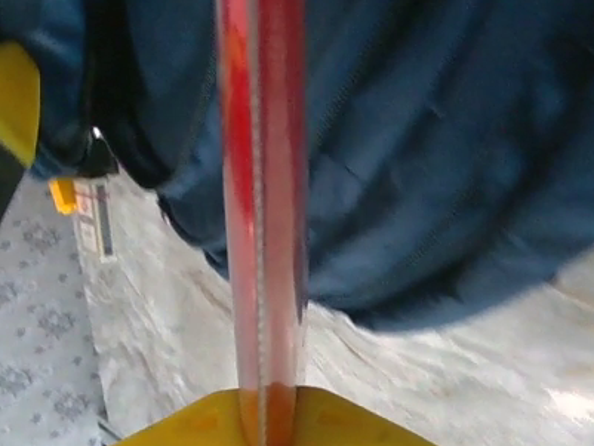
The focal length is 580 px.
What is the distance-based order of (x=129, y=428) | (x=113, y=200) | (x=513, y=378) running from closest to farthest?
(x=513, y=378), (x=113, y=200), (x=129, y=428)

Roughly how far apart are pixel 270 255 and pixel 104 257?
59.5 centimetres

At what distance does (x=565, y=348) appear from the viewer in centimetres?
23.9

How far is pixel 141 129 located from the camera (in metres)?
0.25

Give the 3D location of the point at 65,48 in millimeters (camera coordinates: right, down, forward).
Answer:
(-87, -66, 209)

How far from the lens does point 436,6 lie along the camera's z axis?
0.448 feet

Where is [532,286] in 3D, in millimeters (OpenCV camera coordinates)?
(78, 21, 198)

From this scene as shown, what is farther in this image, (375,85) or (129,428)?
(129,428)

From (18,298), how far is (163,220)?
1.121ft

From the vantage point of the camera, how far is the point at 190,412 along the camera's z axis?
83 millimetres

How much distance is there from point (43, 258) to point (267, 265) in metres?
0.77

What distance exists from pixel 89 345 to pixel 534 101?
74.7cm

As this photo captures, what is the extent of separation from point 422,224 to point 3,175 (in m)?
0.14

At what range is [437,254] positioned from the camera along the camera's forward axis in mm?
194

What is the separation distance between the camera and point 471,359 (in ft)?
0.91

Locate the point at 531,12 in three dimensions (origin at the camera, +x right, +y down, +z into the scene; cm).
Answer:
(5.3, -4.8, 13.2)

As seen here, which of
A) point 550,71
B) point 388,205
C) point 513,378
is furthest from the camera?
point 513,378

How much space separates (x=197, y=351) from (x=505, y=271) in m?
0.37

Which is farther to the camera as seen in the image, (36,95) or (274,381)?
(36,95)

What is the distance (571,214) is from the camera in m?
0.17

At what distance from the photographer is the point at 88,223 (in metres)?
0.63

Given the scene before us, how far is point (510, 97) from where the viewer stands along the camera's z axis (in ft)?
0.49
